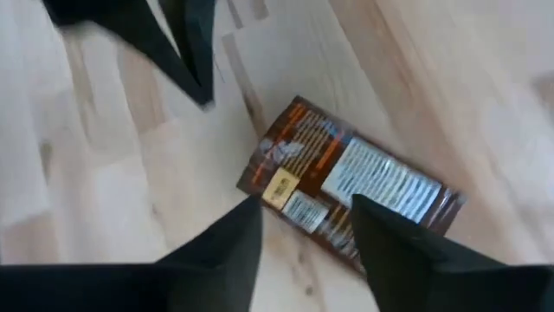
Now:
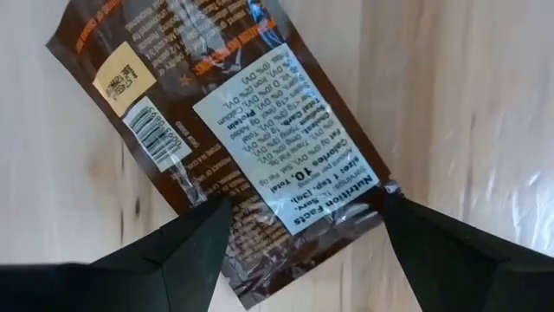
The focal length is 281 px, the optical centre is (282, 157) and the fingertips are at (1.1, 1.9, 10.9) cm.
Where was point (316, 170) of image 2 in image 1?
[401, 193]
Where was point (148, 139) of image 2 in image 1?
[300, 215]
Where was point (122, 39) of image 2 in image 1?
[278, 166]
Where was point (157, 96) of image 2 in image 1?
[302, 187]
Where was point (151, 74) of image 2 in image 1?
[296, 178]
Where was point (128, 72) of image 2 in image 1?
[284, 181]
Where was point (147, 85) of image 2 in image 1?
[295, 184]
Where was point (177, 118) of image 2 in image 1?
[316, 194]
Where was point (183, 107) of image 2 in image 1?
[315, 185]
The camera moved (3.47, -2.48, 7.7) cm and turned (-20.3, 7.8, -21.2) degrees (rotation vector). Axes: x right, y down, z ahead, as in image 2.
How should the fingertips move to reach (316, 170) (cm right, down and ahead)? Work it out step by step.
In image 1: (401, 193)
Lens distortion: small
With the camera's turn undone = (401, 193) rotated by (20.3, -7.8, 21.2) degrees = (356, 127)
Disparity in y = 127 - 170 = -43 px
Pixels from centre = 127 - 157 = -30 px
Depth = (focal length · move down - pixels from centre · move ahead) / disparity = (281 · (-2.48) - (-30) · 7.7) / (-43) = (-696.88 - (-231)) / (-43) = -465.88 / (-43) = 10.8 cm
Right of the camera = (x - centre x) · depth / focal length = (316 - 282) · 10.8 / 281 = 1.3 cm
Down from the camera = (y - centre y) · depth / focal length = (170 - 157) · 10.8 / 281 = 0.5 cm
Offset = (right, down, depth) - fingertips = (1.3, 0.5, 10.8) - (1.1, 1.9, 10.9) = (0.2, -1.4, -0.1) cm
If I closed now, would that point be between the fingertips? maybe
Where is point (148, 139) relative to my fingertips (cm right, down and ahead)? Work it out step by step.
In image 1: (300, 215)
Lens distortion: small
With the camera's turn undone = (300, 215) rotated by (20.3, -7.8, 21.2) degrees = (258, 112)
Disparity in x = 258 - 148 = 110 px
Pixels from centre = 258 - 282 = -24 px
Depth = (focal length · move right - pixels from centre · move ahead) / disparity = (281 · 3.47 - (-24) · 7.7) / 110 = (975.07 - (-184.8)) / 110 = 1159.87 / 110 = 10.5 cm
Right of the camera = (x - centre x) · depth / focal length = (148 - 282) · 10.5 / 281 = -5.0 cm
Down from the camera = (y - centre y) · depth / focal length = (139 - 157) · 10.5 / 281 = -0.7 cm
Offset = (right, down, depth) - fingertips = (-5.0, -0.7, 10.5) - (1.1, 1.9, 10.9) = (-6.1, -2.6, -0.4) cm
If I closed now, would that point be between the fingertips? no
